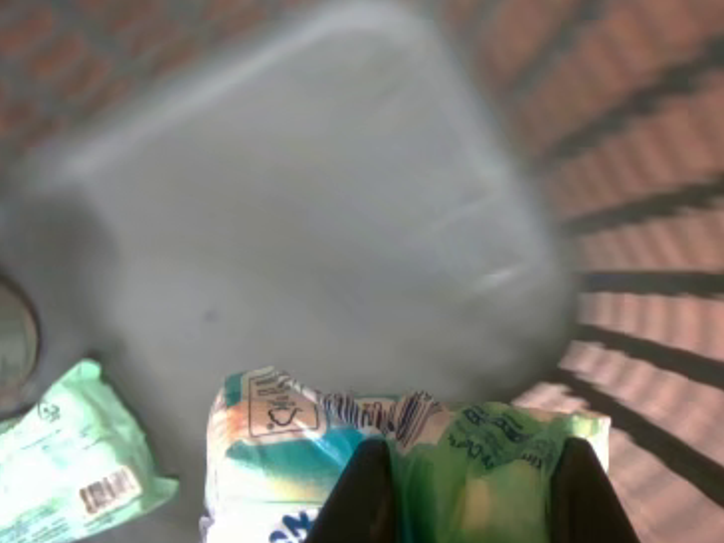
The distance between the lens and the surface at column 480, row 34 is 0.287 meters.
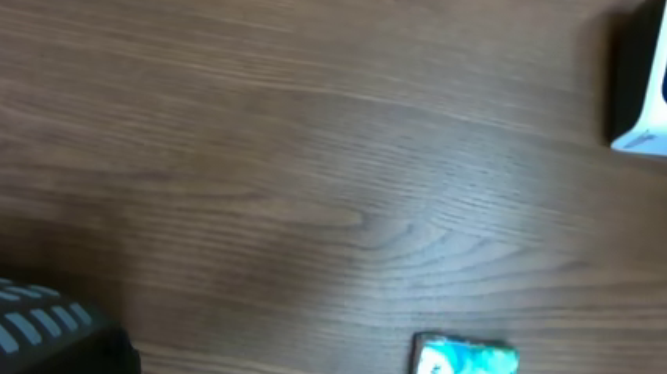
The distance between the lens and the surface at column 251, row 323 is 0.388 meters.
